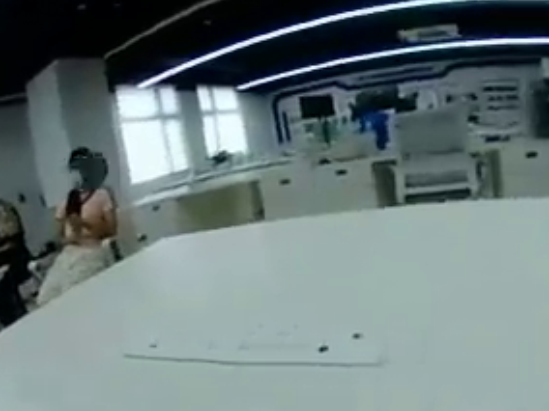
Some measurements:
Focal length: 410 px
Operator: Which object has the greater depth, pixel (362, 386) or pixel (399, 134)?
Robot: pixel (399, 134)
Operator: Which object has the greater depth, pixel (93, 128) or pixel (325, 122)?
Robot: pixel (325, 122)
Operator: Which object has the greater depth, pixel (391, 211) or pixel (314, 64)?
Robot: pixel (314, 64)
Operator: Checking: how far is pixel (519, 402) from my camera right now in meters? Digits only.
Robot: 0.20
Operator: What is the Euclidean distance between pixel (314, 64) and pixel (399, 134) in meters? Digits only.
Robot: 4.23
